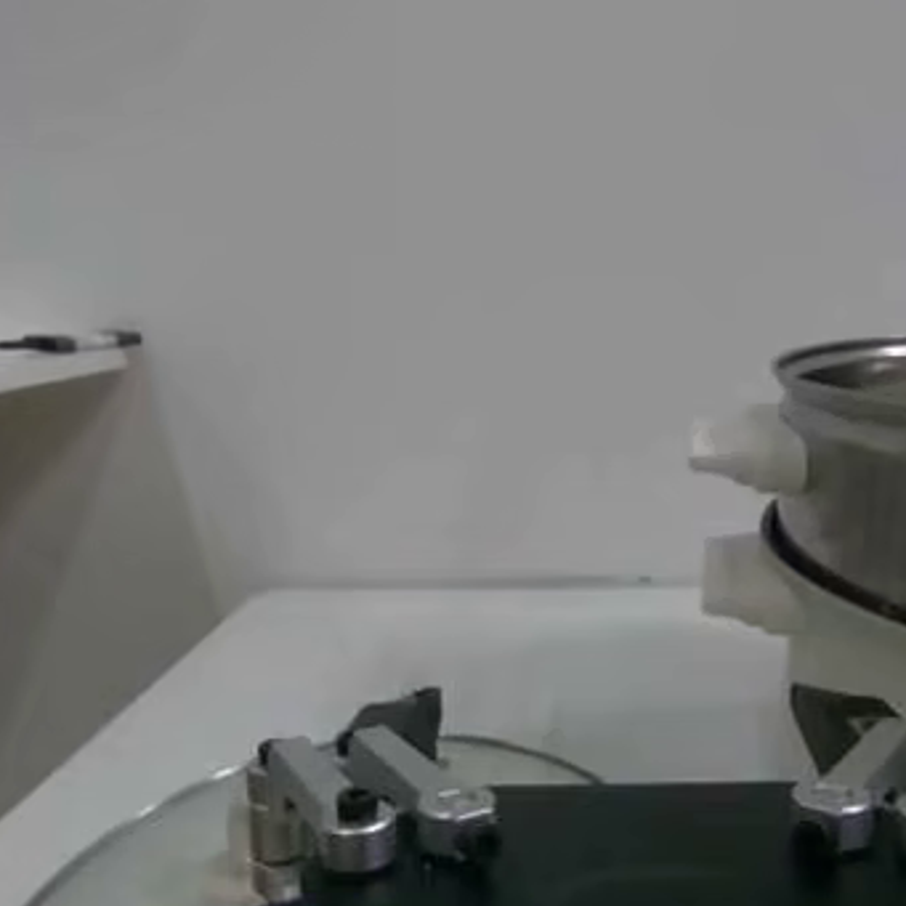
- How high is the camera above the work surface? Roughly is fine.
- 27 centimetres.
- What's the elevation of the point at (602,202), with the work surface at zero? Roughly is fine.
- 30 centimetres.
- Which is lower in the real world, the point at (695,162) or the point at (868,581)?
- The point at (868,581).
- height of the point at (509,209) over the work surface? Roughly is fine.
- 30 centimetres.
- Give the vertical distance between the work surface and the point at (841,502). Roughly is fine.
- 18 centimetres.
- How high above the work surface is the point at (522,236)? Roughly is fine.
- 28 centimetres.
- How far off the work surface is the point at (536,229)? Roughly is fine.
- 29 centimetres.
